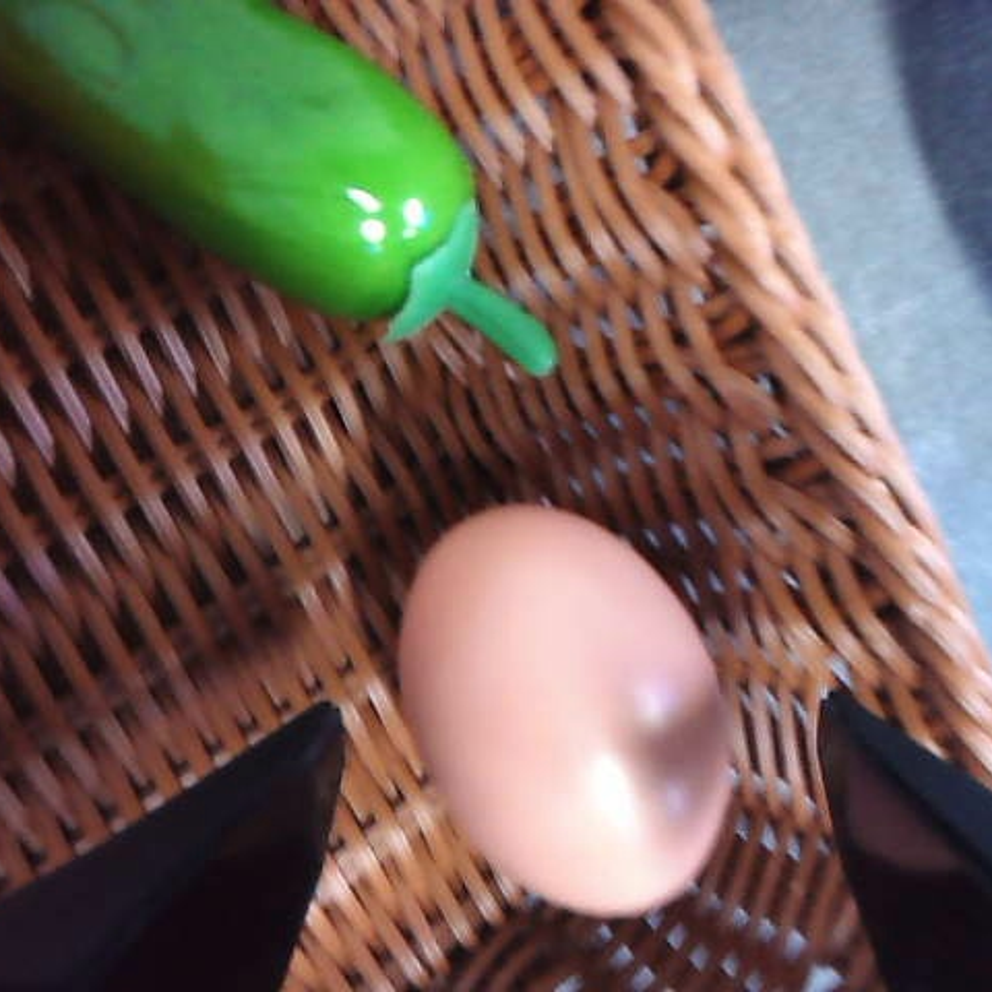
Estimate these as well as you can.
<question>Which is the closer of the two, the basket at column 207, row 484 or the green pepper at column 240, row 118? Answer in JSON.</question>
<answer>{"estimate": "green pepper"}</answer>
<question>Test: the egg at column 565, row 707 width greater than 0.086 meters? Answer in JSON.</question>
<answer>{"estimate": false}</answer>
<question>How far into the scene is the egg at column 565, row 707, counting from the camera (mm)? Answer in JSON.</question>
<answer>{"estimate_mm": 124}</answer>
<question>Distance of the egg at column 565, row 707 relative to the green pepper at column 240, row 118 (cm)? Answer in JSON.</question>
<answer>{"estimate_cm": 8.2}</answer>
